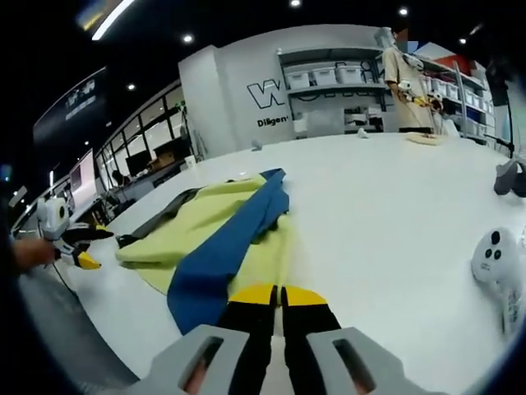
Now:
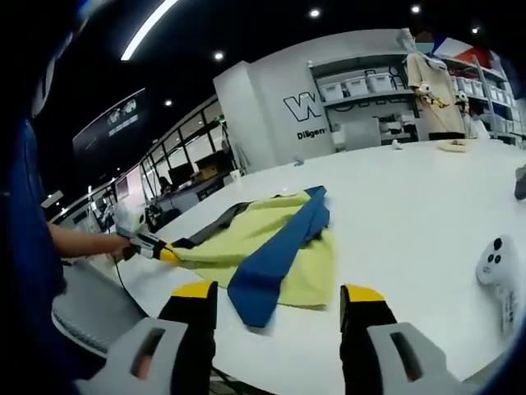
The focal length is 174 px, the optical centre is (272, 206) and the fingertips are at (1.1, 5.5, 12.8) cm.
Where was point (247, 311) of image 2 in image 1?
[186, 322]
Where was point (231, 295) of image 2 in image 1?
[169, 303]
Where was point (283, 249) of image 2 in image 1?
[231, 243]
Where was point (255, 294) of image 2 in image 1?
[196, 300]
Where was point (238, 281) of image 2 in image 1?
[177, 284]
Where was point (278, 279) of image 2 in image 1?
[224, 279]
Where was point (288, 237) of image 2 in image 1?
[237, 228]
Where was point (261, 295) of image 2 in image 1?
[204, 301]
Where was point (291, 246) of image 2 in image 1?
[241, 238]
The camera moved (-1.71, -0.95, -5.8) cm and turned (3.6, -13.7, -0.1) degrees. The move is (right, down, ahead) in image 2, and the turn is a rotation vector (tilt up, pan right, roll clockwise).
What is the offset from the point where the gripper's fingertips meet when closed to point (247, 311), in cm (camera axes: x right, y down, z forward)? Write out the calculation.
Same point in image 1: (186, 322)
Lens distortion: too large to triangulate
Estimated depth ≈ 18.7 cm
Right of the camera ≈ -3.2 cm
Down from the camera ≈ 13.1 cm
From the fingertips = (right, down, depth) − fingertips = (-3.2, 13.1, 18.7) − (1.1, 5.5, 12.8) = (-4.3, 7.6, 5.9) cm
Is that point where the fingertips would close? no
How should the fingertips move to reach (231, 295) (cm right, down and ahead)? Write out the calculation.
Same point in image 1: (169, 303)
Lens distortion: too large to triangulate
Estimated depth ≈ 21.8 cm
Right of the camera ≈ -5.9 cm
Down from the camera ≈ 12.6 cm
From the fingertips = (right, down, depth) − fingertips = (-5.9, 12.6, 21.8) − (1.1, 5.5, 12.8) = (-7.0, 7.1, 9.0) cm
Is that point where the fingertips would close? no
